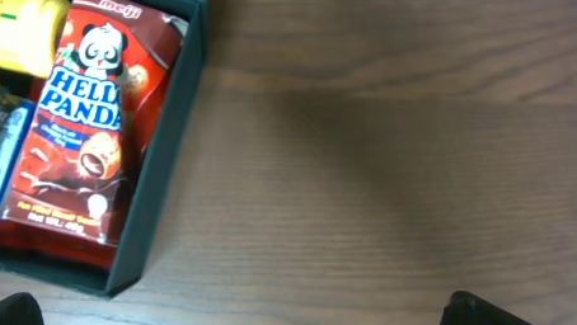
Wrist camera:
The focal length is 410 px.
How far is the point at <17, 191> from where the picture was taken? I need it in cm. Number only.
21
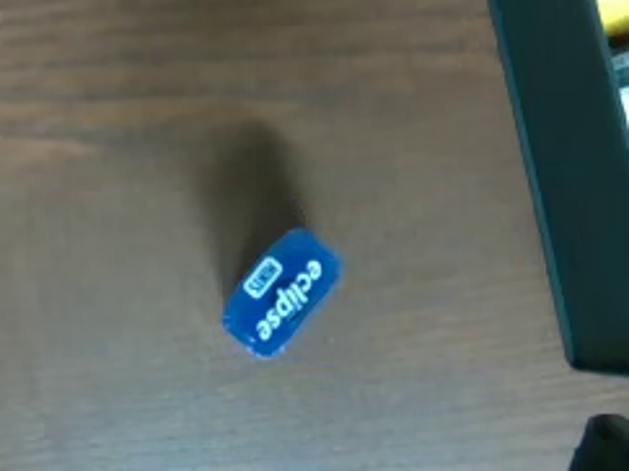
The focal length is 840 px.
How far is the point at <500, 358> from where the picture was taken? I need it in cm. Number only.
34
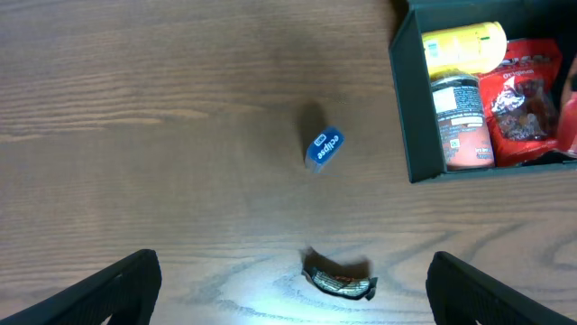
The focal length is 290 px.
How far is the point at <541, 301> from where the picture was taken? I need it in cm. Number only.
33
